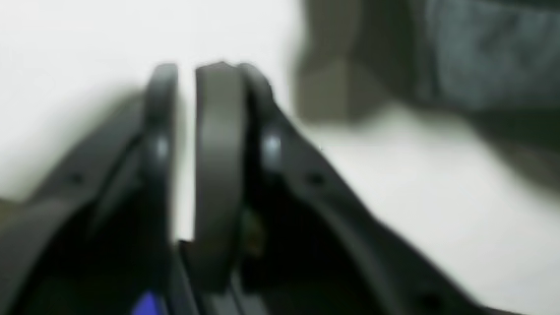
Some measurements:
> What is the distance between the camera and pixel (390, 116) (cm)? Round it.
15 centimetres
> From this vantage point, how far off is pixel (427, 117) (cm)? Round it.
16 centimetres
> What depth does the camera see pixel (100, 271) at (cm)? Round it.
8 centimetres
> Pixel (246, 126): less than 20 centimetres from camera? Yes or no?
Yes
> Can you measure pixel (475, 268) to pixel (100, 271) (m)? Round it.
0.15 metres
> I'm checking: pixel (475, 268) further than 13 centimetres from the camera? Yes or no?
Yes
